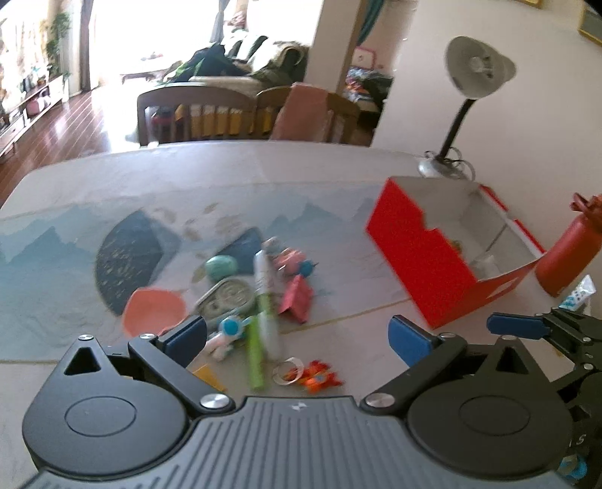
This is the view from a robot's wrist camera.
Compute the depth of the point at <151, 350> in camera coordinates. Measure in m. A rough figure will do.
That's 0.08 m.
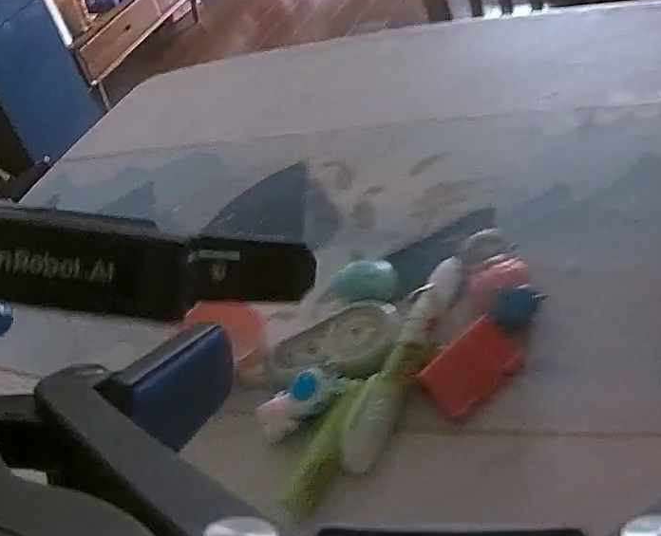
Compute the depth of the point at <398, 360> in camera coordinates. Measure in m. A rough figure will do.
That's 0.37 m.
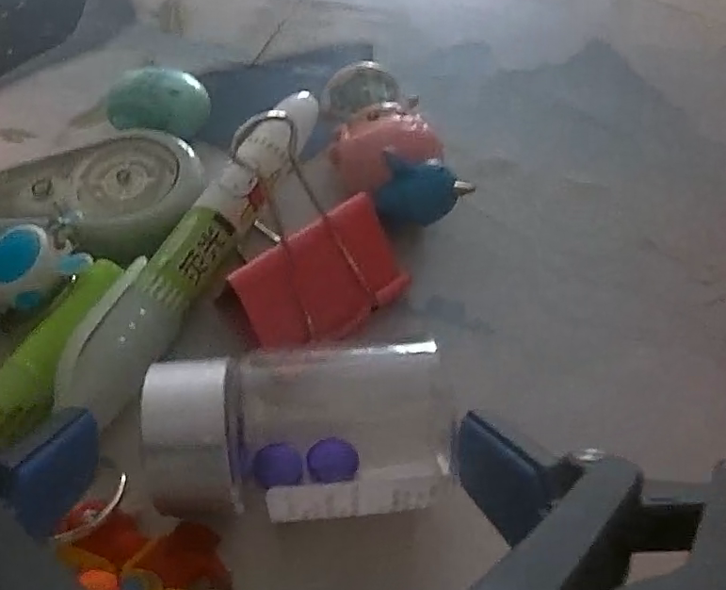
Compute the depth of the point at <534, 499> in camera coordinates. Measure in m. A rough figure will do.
That's 0.10 m.
